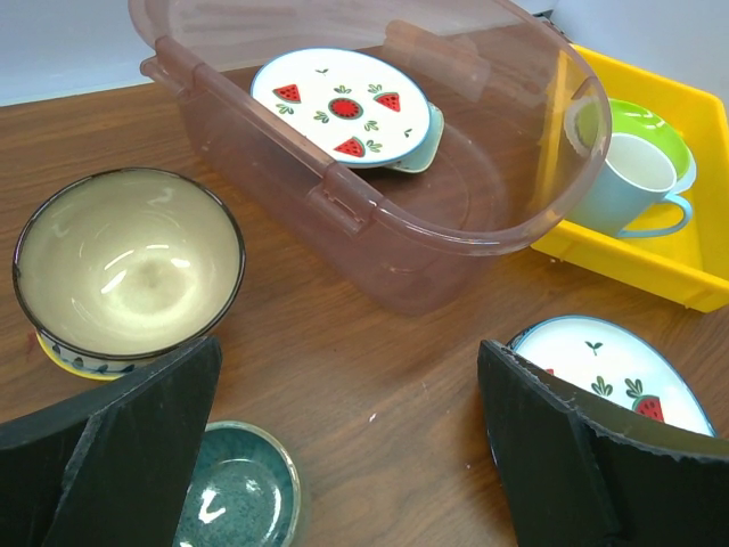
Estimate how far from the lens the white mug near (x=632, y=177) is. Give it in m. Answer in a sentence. Looking through the camera, the white mug near (x=632, y=177) is about 0.455 metres away.
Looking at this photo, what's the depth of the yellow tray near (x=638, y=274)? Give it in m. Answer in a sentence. The yellow tray near (x=638, y=274) is at a depth of 0.471 metres.
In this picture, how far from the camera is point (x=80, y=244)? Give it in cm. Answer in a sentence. The depth of point (x=80, y=244) is 28.6 centimetres.
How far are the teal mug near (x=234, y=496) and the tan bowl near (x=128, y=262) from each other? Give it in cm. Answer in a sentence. A straight line from the teal mug near (x=234, y=496) to the tan bowl near (x=128, y=262) would be 18.0 centimetres long.
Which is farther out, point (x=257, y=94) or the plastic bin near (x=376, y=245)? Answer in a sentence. In this photo, of point (x=257, y=94) and the plastic bin near (x=376, y=245), the more distant one is point (x=257, y=94).
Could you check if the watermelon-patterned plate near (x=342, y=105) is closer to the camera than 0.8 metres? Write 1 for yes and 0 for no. 1
